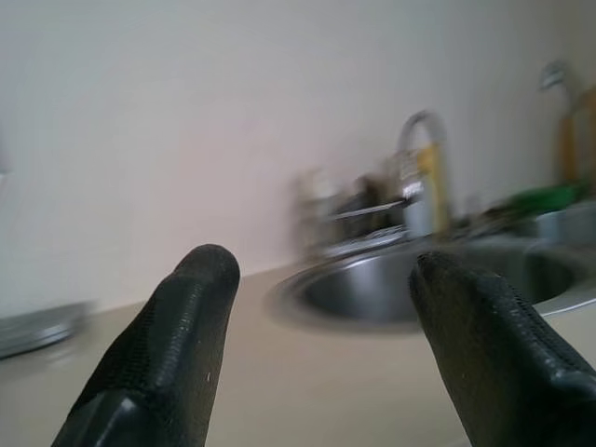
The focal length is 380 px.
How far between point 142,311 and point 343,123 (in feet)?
2.564

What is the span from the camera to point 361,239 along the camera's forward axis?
2.439 ft

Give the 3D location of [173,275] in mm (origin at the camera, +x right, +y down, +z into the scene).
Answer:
(-26, 11, 81)

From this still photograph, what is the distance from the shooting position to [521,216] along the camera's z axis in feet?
2.816

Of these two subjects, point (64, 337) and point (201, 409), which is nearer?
point (201, 409)

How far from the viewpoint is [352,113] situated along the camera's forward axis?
2.656 feet

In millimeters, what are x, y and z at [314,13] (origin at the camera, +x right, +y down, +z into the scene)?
(36, -449, 795)

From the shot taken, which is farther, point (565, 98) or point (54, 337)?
point (565, 98)

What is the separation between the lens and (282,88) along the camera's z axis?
0.778m

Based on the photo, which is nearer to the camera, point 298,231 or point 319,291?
point 319,291

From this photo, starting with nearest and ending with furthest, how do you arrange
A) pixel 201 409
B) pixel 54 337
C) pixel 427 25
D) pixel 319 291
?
pixel 201 409 → pixel 54 337 → pixel 319 291 → pixel 427 25

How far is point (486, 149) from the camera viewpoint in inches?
35.71

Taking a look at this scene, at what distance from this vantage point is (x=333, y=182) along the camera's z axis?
0.794 m

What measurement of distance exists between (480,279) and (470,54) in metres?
0.990

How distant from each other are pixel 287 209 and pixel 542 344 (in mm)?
709

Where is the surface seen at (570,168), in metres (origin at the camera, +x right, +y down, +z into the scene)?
(0.712, -0.149, 0.972)

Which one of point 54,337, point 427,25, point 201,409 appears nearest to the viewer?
point 201,409

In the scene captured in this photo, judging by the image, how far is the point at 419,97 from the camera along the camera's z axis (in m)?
0.850

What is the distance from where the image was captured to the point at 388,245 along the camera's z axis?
759mm

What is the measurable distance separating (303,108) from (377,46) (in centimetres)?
22.7

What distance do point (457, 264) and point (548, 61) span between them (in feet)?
3.800

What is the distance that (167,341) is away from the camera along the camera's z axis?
0.061 meters
